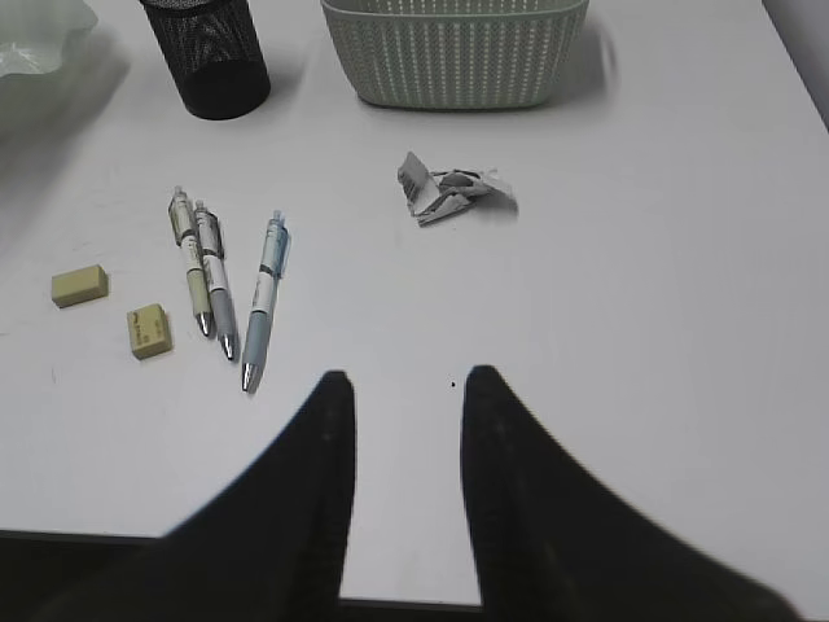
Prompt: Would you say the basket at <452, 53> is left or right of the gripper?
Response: Right for the basket at <452, 53>.

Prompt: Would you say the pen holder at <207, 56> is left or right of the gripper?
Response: Left for the pen holder at <207, 56>.

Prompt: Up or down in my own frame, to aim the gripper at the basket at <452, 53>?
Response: Move the gripper up.

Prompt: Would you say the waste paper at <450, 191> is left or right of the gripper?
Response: Right for the waste paper at <450, 191>.

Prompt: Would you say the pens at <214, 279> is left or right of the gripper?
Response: Left for the pens at <214, 279>.

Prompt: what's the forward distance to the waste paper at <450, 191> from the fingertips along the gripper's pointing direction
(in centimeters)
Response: 32.2 centimeters from the fingertips.

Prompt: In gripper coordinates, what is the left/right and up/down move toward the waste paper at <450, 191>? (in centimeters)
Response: Shift 3.2 centimeters right and 4.6 centimeters down.

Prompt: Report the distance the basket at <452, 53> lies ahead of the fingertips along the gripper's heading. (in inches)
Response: 15.4 inches along the approach axis.

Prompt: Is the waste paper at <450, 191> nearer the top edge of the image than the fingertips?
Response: Yes.

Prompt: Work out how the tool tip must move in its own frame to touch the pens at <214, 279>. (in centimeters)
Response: Move the gripper 12.2 centimeters left, 9.2 centimeters down and 28.0 centimeters forward.

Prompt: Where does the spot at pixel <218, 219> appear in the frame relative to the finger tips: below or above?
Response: In the frame, the spot at pixel <218, 219> is above the finger tips.

